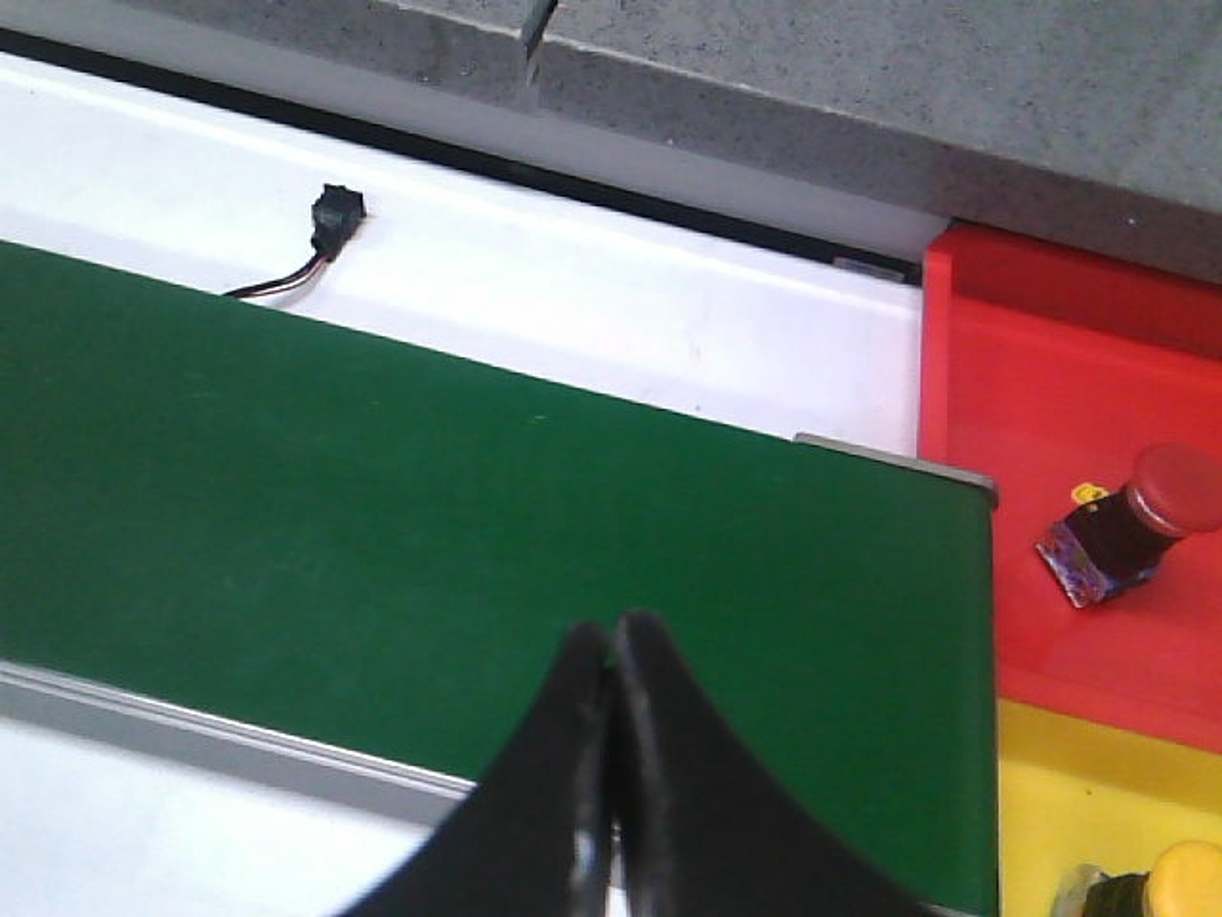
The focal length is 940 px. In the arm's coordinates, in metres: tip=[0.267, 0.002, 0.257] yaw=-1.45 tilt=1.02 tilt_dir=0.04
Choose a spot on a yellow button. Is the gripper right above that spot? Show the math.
Yellow button: at (1186, 877)
Going straight down, the gripper lands: below the image
Gap right in the image ≈ 0.185 m
Gap up in the image ≈ 0.018 m
Image right, in the arm's axes = (cos(yaw), sin(yaw)) = (cos(-1.45), sin(-1.45)) = (0.121, -0.993)
Image up, in the arm's axes = (-sin(yaw), cos(yaw)) = (0.993, 0.121)
Move = gap right × image right + gap up × image up = 0.185 × (0.121, -0.993) + 0.018 × (0.993, 0.121) = (0.040, -0.182) m
New position = tip + move = (0.267, 0.002) + (0.040, -0.182) = (0.307, -0.180) m
Length of the move = √(0.040² + (-0.182)²) = 0.186 m
Lined up (within 0.02 m)? 0.186 ≥ 0.02, so no
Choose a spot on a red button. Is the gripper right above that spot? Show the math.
Red button: at (1177, 478)
Going straight down, the gripper lands: below the image
Gap right in the image ≈ 0.230 m
Gap up in the image ≈ 0.156 m
Image right, in the arm's axes = (cos(yaw), sin(yaw)) = (cos(-1.45), sin(-1.45)) = (0.121, -0.993)
Image up, in the arm's axes = (-sin(yaw), cos(yaw)) = (0.993, 0.121)
Move = gap right × image right + gap up × image up = 0.230 × (0.121, -0.993) + 0.156 × (0.993, 0.121) = (0.183, -0.210) m
New position = tip + move = (0.267, 0.002) + (0.183, -0.210) = (0.450, -0.208) m
Length of the move = √(0.183² + (-0.210)²) = 0.279 m
Lined up (within 0.02 m)? 0.279 ≥ 0.02, so no
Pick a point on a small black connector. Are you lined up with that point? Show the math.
Small black connector: at (337, 211)
Going straight down, the gripper lands: below the image
Gap right in the image ≈ -0.112 m
Gap up in the image ≈ 0.329 m
Image right, in the arm's axes = (cos(yaw), sin(yaw)) = (cos(-1.45), sin(-1.45)) = (0.121, -0.993)
Image up, in the arm's axes = (-sin(yaw), cos(yaw)) = (0.993, 0.121)
Move = gap right × image right + gap up × image up = -0.112 × (0.121, -0.993) + 0.329 × (0.993, 0.121) = (0.313, 0.151) m
New position = tip + move = (0.267, 0.002) + (0.313, 0.151) = (0.580, 0.153) m
Length of the move = √(0.313² + 0.151²) = 0.348 m
Lined up (within 0.02 m)? 0.348 ≥ 0.02, so no
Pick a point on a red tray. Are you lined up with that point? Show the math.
Red tray: at (1066, 362)
Going straight down, the gripper lands: below the image
Gap right in the image ≈ 0.262 m
Gap up in the image ≈ 0.280 m
Image right, in the arm's axes = (cos(yaw), sin(yaw)) = (cos(-1.45), sin(-1.45)) = (0.121, -0.993)
Image up, in the arm's axes = (-sin(yaw), cos(yaw)) = (0.993, 0.121)
Move = gap right × image right + gap up × image up = 0.262 × (0.121, -0.993) + 0.280 × (0.993, 0.121) = (0.310, -0.226) m
New position = tip + move = (0.267, 0.002) + (0.310, -0.226) = (0.577, -0.224) m
Length of the move = √(0.310² + (-0.226)²) = 0.384 m
Lined up (within 0.02 m)? 0.384 ≥ 0.02, so no
